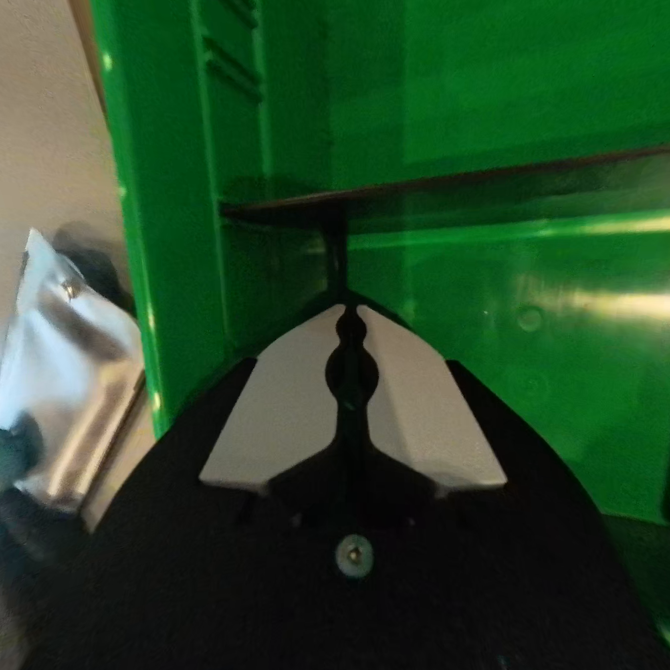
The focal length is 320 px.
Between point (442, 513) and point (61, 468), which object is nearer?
point (442, 513)

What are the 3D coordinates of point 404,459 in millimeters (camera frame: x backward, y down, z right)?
(-68, 26, 15)

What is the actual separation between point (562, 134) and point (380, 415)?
136mm

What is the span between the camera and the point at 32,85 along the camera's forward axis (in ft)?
0.659

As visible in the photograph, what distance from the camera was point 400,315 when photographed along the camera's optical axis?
16.5 cm

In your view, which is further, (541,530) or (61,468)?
(61,468)

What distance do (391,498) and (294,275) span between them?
0.324 ft

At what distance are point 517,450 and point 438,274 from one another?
10.2cm

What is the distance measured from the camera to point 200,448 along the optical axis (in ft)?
0.237

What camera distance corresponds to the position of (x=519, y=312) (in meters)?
0.142

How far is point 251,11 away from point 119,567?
160 mm

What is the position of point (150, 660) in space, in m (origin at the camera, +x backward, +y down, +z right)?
(-0.042, 0.040, -0.022)

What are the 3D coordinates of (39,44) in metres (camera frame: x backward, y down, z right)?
(-0.192, -0.167, -0.167)

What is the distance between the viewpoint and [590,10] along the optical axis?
0.113m

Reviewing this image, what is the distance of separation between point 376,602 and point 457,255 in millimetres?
138

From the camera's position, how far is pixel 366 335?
0.350ft

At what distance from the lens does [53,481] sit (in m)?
0.244

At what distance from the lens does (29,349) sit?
0.220 metres

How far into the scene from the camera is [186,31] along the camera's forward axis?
9.4cm

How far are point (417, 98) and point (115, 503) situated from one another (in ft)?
0.580

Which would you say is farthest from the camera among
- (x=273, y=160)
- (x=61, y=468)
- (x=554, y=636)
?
(x=61, y=468)

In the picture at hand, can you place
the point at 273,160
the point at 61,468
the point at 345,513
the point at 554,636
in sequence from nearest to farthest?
the point at 554,636 → the point at 273,160 → the point at 345,513 → the point at 61,468

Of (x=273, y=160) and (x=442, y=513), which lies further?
(x=273, y=160)
